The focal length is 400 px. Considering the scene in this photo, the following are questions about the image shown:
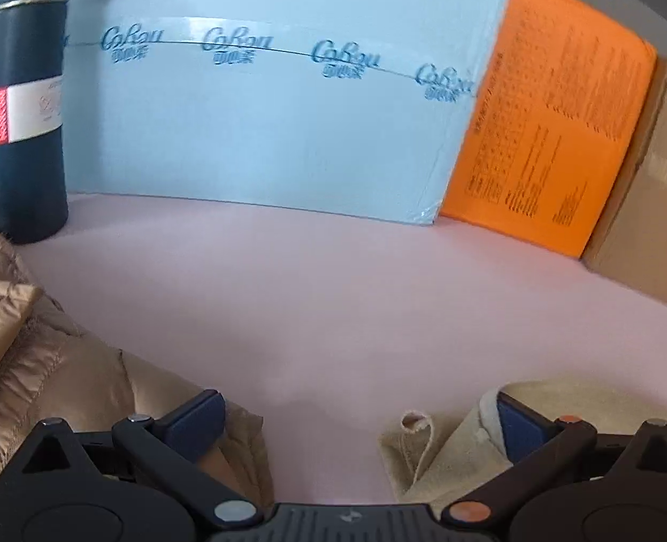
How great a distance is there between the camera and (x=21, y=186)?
0.216 metres

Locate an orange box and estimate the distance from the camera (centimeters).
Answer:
[553, 127], 36.5 centimeters

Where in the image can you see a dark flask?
[25,111]

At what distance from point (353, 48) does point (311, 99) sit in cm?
5.5

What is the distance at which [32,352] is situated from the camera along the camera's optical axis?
0.397 ft

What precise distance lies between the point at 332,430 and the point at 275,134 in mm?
242

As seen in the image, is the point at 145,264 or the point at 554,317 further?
the point at 554,317

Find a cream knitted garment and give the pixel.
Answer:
[627, 402]

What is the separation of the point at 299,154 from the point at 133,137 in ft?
0.472

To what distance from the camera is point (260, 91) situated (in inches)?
11.66

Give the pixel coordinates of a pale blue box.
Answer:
[266, 100]

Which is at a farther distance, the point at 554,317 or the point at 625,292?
the point at 625,292

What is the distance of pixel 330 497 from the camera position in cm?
13.8

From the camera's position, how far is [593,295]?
1.167ft

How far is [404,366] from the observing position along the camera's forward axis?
0.214 meters

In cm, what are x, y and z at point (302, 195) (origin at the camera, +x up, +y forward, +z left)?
(6.7, 35.3, 2.8)

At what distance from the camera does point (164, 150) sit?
12.11 inches

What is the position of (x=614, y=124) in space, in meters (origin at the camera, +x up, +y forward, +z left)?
(0.171, 0.346, -0.309)

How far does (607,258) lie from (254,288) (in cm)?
40.1

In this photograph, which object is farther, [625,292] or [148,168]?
[625,292]

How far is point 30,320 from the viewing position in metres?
0.132
